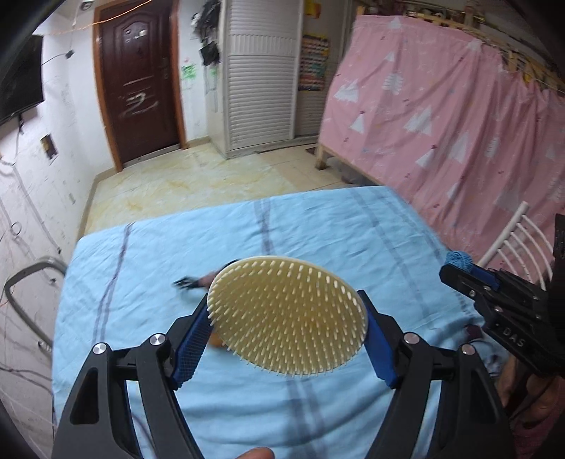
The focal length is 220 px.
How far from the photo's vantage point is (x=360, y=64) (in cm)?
112.6

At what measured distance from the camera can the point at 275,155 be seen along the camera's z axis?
205.0 centimetres

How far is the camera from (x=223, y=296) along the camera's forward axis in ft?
0.32

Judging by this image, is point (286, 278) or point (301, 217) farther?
point (301, 217)

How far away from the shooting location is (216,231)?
27.2cm

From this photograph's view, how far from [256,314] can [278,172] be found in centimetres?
182.3

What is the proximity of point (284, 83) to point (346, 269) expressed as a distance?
2.07 m

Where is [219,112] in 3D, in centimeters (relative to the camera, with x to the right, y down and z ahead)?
(-59.3, -117.3, 167.5)

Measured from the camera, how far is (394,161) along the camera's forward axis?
123.3 centimetres

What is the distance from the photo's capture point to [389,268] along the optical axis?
25.0 cm

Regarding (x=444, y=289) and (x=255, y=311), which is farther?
(x=444, y=289)

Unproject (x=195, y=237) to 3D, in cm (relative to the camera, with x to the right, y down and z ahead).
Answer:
(-11.3, -0.5, 26.3)

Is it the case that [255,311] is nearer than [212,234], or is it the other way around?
[255,311]

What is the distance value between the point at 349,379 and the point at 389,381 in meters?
0.12

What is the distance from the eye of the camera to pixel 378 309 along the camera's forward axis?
0.21 meters

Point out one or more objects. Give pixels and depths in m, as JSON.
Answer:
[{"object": "pink curtain", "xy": [441, 117], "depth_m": 0.873}, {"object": "blue bedsheet", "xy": [318, 233], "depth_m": 0.282}]

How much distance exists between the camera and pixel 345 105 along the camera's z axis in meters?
1.36

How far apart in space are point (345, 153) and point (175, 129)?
1837 mm
